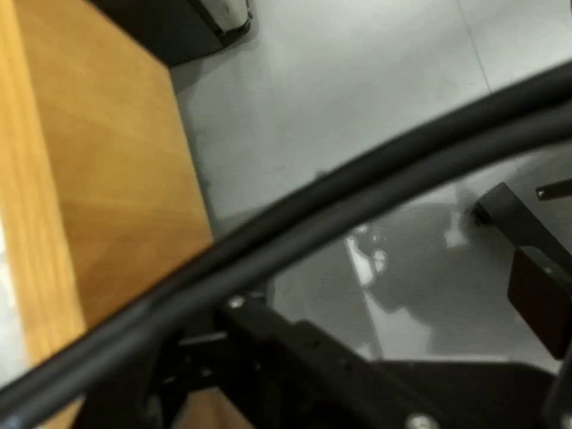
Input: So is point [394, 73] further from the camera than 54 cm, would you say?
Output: yes
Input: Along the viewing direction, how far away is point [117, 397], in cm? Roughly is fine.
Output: 8 cm
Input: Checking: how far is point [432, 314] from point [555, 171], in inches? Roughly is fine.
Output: 15 in
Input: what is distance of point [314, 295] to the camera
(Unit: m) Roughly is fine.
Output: 0.98 m
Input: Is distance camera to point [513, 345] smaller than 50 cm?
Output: no
